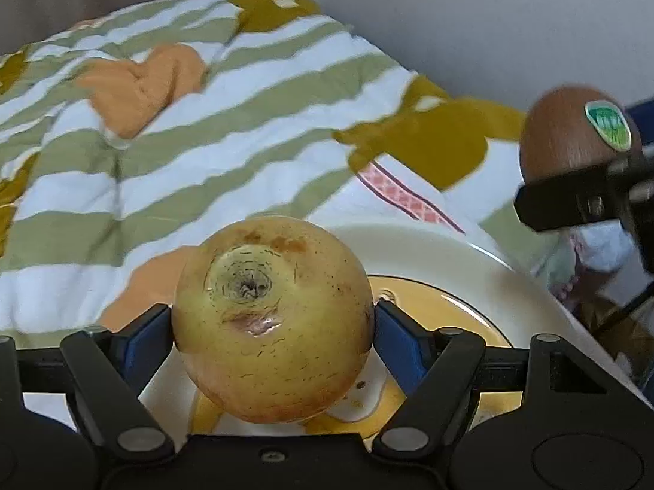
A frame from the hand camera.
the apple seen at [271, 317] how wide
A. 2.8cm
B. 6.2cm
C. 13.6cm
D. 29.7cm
B
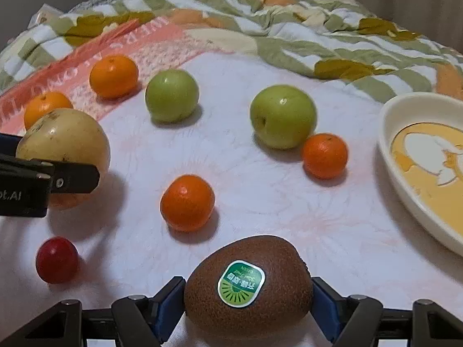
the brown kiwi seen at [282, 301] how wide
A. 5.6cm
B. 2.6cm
A
